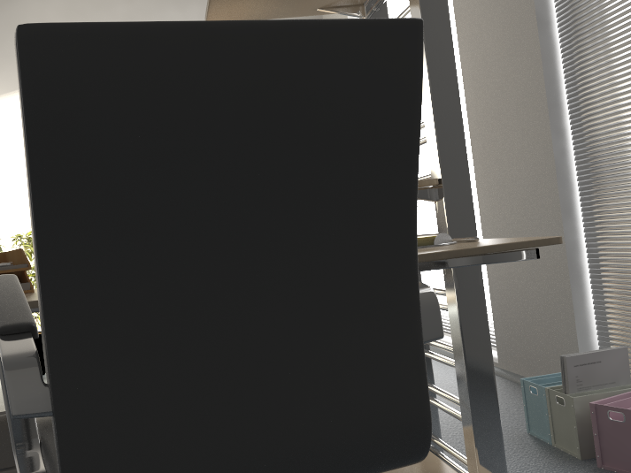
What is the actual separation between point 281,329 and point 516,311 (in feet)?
9.28

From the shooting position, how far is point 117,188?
861 millimetres

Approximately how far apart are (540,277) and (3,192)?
14.6ft

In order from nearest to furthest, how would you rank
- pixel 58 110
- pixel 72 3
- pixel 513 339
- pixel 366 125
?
pixel 58 110, pixel 366 125, pixel 513 339, pixel 72 3

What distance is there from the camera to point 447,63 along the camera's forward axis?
1912mm

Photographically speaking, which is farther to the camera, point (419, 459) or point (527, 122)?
point (527, 122)

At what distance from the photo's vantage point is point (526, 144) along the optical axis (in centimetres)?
333

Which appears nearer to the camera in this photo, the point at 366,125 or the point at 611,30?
the point at 366,125

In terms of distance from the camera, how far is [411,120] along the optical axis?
1.00 m

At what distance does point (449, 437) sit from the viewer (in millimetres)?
2883

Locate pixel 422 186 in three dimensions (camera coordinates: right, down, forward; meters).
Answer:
(0.26, -0.12, 1.94)

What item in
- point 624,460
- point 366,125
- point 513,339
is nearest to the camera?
point 366,125

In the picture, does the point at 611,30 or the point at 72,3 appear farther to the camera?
the point at 72,3

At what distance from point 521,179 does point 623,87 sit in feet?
2.45

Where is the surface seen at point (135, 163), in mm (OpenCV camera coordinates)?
(-200, -82, 861)

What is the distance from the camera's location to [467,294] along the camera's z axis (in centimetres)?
191

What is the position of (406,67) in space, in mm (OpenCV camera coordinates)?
(113, -210, 979)

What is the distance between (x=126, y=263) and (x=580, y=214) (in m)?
2.57

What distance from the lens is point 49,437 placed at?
116 cm

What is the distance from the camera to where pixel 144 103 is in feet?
2.78

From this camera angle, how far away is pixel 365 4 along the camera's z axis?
7.76 feet

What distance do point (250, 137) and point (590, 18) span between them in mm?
2330

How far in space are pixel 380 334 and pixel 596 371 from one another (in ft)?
5.67
